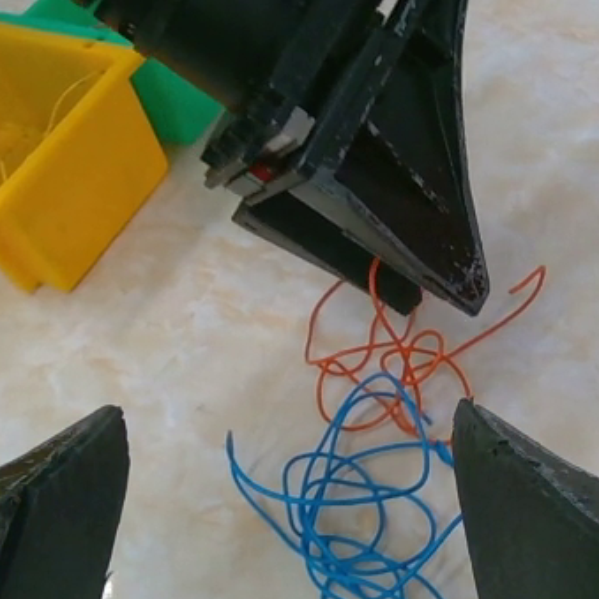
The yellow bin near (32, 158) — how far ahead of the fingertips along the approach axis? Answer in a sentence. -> The along-axis distance from the fingertips to the yellow bin near (32, 158) works out to 7.5 in.
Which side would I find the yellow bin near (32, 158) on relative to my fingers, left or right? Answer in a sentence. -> In the photo, the yellow bin near (32, 158) is found to the left of the gripper.
